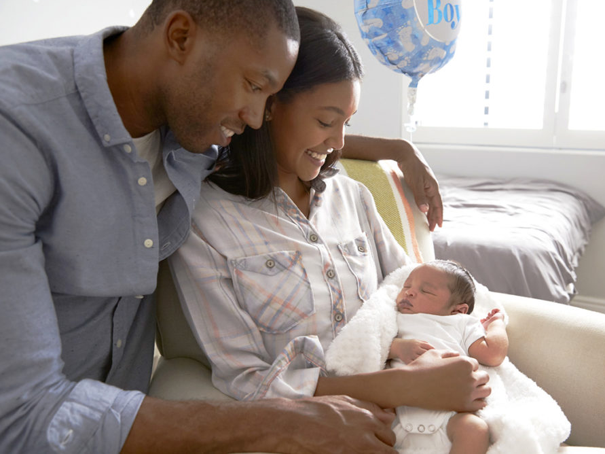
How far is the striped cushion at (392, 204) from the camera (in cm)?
161.3
